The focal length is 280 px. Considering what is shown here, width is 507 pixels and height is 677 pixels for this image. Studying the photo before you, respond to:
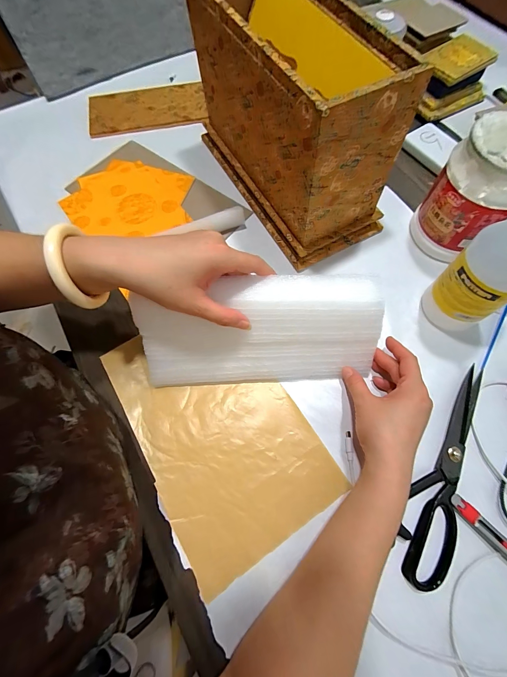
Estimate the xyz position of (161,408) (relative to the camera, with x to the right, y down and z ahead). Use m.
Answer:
(-0.108, 0.087, 0.352)

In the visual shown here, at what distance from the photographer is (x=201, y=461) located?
32.8 cm

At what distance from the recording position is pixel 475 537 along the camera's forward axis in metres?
0.271

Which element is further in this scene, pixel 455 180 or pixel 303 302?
pixel 455 180

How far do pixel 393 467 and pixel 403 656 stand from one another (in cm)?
17.8

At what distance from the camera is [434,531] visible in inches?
10.92

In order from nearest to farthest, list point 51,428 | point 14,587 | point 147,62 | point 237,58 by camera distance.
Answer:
point 14,587 → point 51,428 → point 237,58 → point 147,62

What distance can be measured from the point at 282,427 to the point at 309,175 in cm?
27.9

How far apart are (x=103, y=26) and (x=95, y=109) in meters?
0.269

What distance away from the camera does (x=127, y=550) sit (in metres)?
0.210

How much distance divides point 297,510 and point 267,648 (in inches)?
4.24

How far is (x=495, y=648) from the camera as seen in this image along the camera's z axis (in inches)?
9.50

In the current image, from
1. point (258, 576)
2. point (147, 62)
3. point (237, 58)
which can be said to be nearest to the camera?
point (258, 576)

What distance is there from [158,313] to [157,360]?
63mm

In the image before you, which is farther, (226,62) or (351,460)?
(226,62)

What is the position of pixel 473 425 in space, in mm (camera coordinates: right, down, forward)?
(261, 103, 310)

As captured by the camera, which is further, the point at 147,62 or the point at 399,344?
the point at 147,62

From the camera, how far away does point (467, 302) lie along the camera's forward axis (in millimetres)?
303

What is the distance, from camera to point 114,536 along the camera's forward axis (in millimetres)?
205

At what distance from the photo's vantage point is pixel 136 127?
547 mm

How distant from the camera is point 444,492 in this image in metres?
0.287

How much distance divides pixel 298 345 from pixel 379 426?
4.71 inches

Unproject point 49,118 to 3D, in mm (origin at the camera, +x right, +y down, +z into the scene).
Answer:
(-381, -414, 584)
